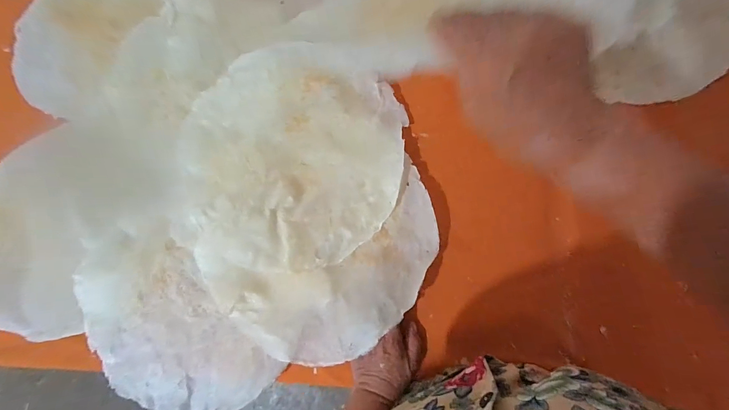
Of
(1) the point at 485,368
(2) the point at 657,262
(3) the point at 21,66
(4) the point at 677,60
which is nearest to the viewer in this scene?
(1) the point at 485,368

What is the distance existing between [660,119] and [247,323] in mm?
637

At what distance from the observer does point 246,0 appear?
21.90 inches

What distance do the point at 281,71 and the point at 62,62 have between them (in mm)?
389

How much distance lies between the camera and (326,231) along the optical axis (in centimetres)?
49.4

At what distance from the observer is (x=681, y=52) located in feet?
1.52

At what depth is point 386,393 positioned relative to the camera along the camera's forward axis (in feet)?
1.36

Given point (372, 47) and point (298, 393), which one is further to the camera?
point (298, 393)

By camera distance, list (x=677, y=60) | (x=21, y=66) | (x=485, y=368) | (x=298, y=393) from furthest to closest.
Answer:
(x=298, y=393), (x=21, y=66), (x=677, y=60), (x=485, y=368)

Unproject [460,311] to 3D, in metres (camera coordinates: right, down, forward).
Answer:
(0.134, 0.148, 0.464)

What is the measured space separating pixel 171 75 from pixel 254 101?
16.0 cm

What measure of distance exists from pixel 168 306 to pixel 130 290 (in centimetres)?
6.4

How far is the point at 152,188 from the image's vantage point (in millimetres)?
530

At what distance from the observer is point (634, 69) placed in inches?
18.36

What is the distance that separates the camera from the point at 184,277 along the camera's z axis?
19.91 inches

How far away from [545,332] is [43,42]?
90.2 centimetres

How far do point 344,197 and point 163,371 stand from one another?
1.205ft

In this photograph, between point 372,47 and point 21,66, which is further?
point 21,66

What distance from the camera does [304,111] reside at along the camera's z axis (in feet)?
1.71

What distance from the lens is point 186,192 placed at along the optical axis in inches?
20.37

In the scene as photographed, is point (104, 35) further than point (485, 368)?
Yes

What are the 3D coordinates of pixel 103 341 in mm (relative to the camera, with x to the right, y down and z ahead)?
(-391, 205, 499)

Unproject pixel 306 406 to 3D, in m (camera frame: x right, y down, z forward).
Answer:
(-0.206, 0.721, 1.189)
